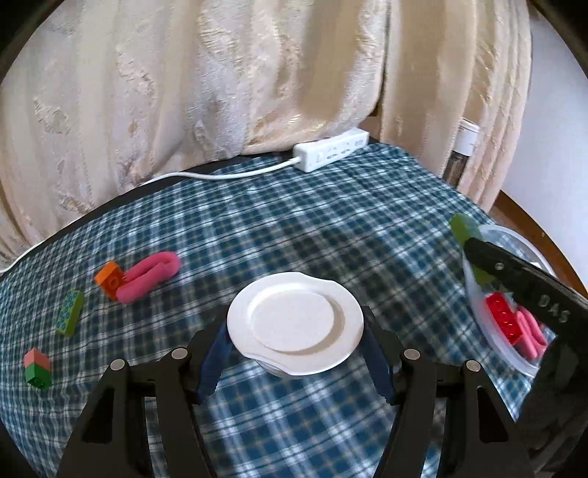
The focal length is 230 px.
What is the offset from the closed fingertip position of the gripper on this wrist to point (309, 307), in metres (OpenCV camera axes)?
(0.007, -0.006, -0.021)

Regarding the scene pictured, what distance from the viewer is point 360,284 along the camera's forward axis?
213 millimetres

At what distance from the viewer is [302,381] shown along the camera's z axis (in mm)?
153

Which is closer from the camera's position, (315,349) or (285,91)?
(315,349)

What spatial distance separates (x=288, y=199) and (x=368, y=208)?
111mm

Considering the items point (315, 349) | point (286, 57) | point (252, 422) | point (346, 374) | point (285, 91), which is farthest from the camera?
point (285, 91)

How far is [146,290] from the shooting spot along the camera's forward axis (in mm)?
185

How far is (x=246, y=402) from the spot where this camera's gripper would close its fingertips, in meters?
0.09

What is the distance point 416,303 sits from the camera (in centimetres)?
19.6

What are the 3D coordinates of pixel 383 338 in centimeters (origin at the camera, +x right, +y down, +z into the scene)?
(3.7, 3.7, 8.4)

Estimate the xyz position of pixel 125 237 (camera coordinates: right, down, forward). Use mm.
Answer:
(-244, -17, 259)

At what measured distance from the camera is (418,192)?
33.0cm

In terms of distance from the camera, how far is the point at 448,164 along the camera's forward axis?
0.52 m

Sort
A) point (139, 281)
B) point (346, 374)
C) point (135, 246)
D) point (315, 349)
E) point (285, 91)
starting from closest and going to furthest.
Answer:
1. point (315, 349)
2. point (346, 374)
3. point (139, 281)
4. point (135, 246)
5. point (285, 91)

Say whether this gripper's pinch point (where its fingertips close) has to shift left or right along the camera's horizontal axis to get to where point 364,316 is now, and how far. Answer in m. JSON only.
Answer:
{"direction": "right", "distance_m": 0.034}

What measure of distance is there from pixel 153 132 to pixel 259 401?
39.3 centimetres

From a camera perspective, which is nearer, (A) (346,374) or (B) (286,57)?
(A) (346,374)

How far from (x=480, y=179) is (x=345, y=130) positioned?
1.04m

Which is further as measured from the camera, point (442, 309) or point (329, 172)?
point (329, 172)

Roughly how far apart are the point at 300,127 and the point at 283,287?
33.2 centimetres

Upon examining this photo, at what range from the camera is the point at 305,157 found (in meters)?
0.34

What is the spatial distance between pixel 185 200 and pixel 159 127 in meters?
0.13

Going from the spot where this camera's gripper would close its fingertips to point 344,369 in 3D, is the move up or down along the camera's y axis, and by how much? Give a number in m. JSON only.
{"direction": "down", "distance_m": 0.060}

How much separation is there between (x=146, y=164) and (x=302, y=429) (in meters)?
0.43

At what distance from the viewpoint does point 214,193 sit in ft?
1.06

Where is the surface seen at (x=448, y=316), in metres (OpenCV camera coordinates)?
(0.155, 0.067, 0.183)

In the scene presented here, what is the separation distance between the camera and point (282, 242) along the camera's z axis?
0.25m
